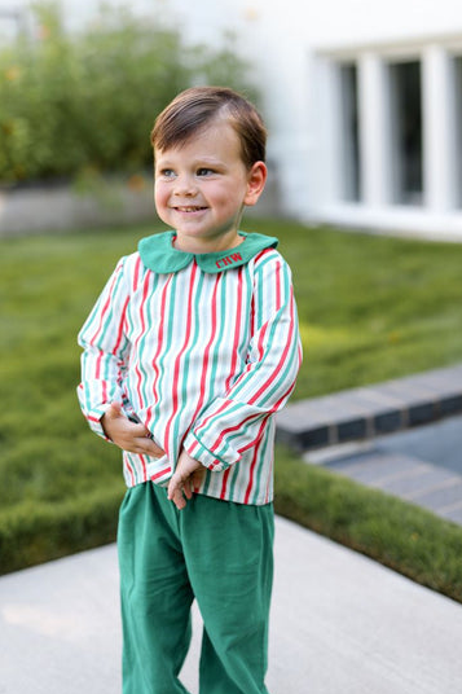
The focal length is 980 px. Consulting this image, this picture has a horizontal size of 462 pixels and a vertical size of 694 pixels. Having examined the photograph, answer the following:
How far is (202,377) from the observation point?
1965 mm

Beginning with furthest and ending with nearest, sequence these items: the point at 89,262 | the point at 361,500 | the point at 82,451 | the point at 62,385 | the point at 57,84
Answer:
the point at 57,84, the point at 89,262, the point at 62,385, the point at 82,451, the point at 361,500

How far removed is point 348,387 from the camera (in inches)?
184

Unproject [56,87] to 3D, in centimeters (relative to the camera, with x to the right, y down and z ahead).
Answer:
(-172, -256, 966)

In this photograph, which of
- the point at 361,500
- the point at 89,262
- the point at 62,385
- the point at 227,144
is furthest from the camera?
the point at 89,262

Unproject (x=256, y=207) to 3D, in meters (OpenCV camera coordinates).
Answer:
(0.28, -1.52, 10.70)

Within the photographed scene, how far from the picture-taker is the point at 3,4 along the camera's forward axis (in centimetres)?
1041

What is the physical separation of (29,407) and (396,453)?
1.78 m

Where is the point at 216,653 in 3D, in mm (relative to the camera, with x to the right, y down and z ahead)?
(-31, 659, 2119)

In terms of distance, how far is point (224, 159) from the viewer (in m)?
1.94

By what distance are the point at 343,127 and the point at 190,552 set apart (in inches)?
337

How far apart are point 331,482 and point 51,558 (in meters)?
1.02

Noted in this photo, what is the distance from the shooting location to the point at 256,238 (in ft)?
6.78

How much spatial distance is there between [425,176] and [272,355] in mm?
7656

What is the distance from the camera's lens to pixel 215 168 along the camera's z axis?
76.4 inches

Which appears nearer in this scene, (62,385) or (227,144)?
(227,144)

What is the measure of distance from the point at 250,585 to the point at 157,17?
9.37 metres

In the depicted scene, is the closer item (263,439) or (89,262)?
(263,439)

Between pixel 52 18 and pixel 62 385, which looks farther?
pixel 52 18

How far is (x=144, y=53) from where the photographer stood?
1015 cm

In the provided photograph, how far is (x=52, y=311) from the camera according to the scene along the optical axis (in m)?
6.46

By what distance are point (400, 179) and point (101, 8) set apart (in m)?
3.61

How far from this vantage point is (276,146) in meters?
10.6
